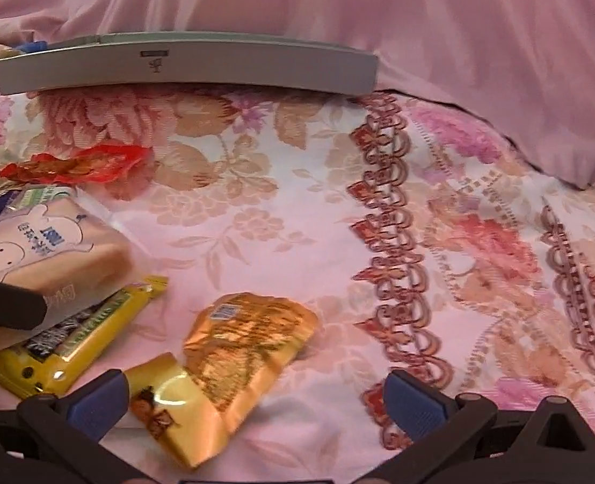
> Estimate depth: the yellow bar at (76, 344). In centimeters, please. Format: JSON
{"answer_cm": 16.3}
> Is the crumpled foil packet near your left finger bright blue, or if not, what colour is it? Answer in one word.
Gold
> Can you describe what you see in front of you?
Several wrapped packets lie on a flowery surface, mostly toward the left. A long grey object rests at the back, with plain pink fabric behind it. Your gripper's dark fingers with blue pads show along the bottom.
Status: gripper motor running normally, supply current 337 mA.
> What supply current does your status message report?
The supply current is 337 mA.
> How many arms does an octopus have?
Eight arms
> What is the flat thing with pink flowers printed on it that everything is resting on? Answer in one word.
Cloth
